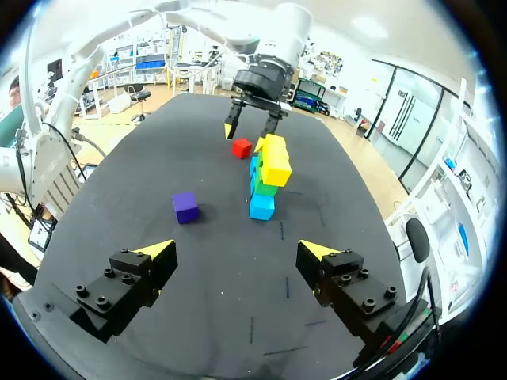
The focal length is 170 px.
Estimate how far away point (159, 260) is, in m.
0.075
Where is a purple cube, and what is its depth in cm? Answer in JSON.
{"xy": [185, 203], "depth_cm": 21.1}
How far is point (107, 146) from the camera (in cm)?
145.5
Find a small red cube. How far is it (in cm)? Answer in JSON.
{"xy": [242, 146], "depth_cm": 34.1}
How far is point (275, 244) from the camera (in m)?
0.226
